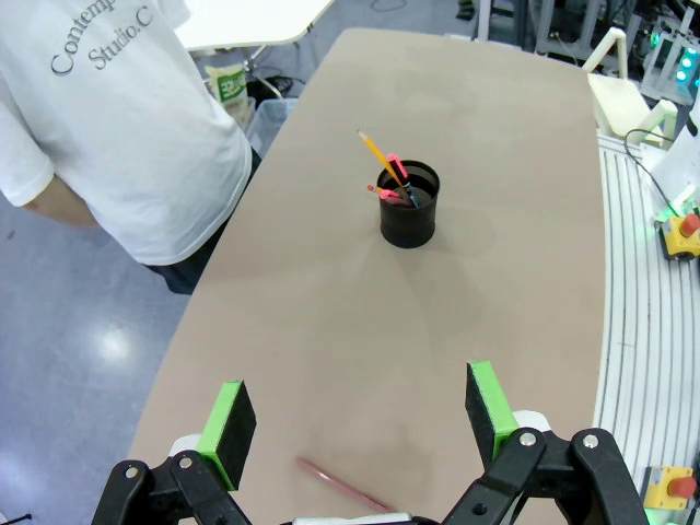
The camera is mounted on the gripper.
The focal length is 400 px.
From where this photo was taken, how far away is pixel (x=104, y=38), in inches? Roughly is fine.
It's about 17 in away.
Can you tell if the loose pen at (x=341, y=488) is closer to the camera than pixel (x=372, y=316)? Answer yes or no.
yes
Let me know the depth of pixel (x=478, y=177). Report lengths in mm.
The depth is 620 mm.
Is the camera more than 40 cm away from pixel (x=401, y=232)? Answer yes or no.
yes
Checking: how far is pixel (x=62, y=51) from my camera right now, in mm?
Looks like 381 mm.
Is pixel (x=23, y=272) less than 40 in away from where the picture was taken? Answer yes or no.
no
